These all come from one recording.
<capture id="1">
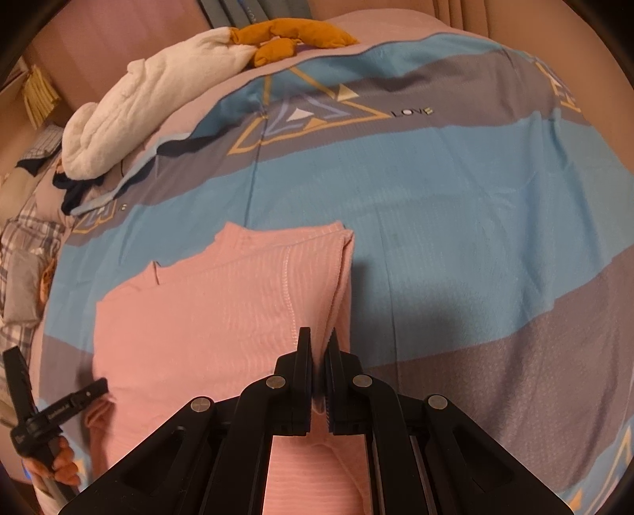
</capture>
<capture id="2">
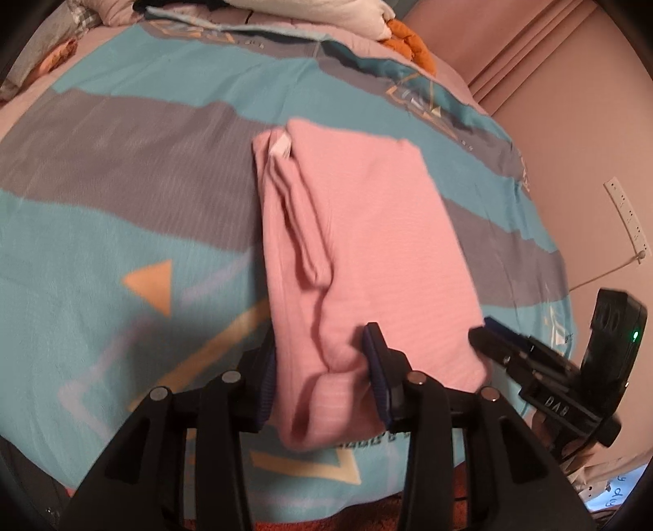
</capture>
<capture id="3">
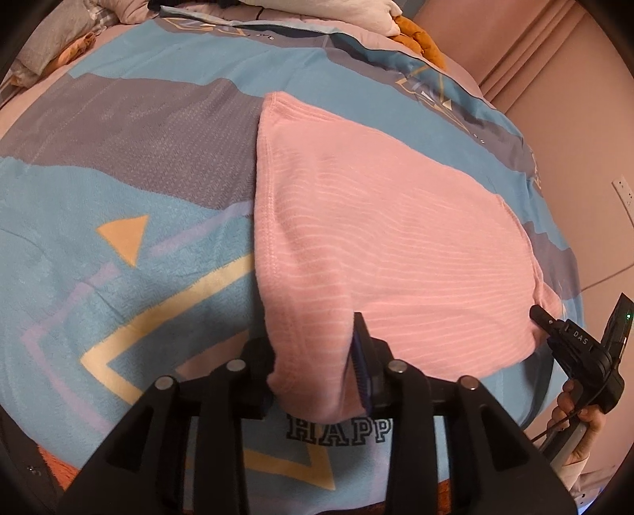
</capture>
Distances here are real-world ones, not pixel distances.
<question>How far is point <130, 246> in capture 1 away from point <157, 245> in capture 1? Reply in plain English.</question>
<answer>About 81 millimeters, straight-line.</answer>
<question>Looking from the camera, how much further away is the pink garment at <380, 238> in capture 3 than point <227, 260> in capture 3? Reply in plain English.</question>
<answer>The pink garment at <380, 238> in capture 3 sits 33 millimeters further back.</answer>
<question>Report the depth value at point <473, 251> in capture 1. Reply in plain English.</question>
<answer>Roughly 160 millimeters.</answer>
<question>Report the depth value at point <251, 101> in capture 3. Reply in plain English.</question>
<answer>Looks like 206 millimeters.</answer>
